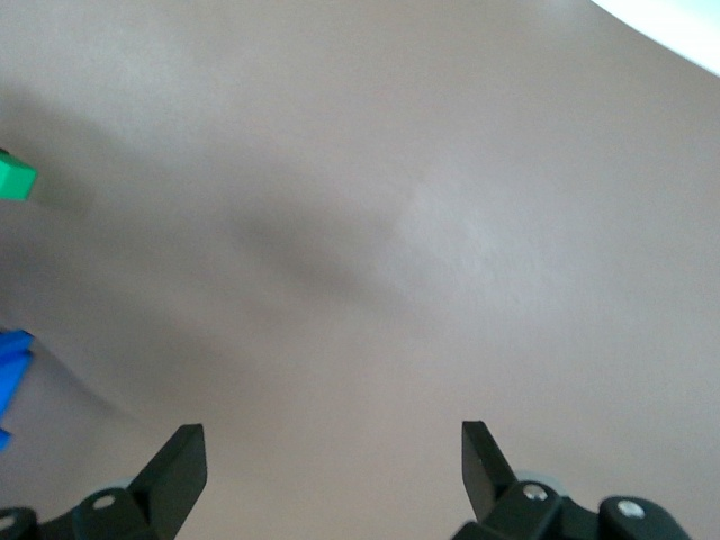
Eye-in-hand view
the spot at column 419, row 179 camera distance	42.3 cm
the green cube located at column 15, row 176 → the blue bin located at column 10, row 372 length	20.6 cm
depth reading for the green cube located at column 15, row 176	43.2 cm
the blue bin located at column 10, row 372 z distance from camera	45.7 cm
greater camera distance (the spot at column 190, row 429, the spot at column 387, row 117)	the spot at column 387, row 117
